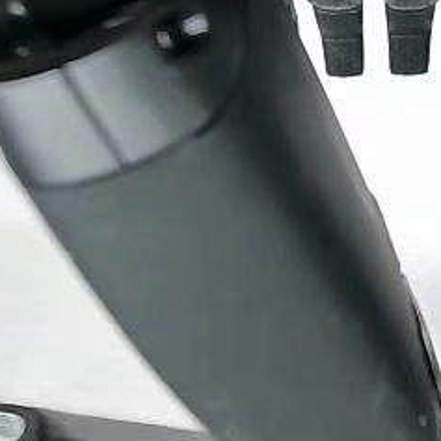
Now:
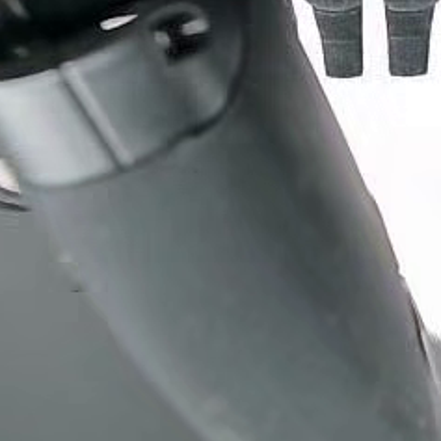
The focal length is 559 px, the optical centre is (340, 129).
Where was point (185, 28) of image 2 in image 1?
on the gripper
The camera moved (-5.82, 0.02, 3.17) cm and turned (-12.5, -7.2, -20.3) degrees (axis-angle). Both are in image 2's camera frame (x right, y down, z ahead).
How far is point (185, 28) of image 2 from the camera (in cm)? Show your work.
Same point in image 1: it moves with the camera, so can't triangulate
Estimated depth ≈ 5.4 cm
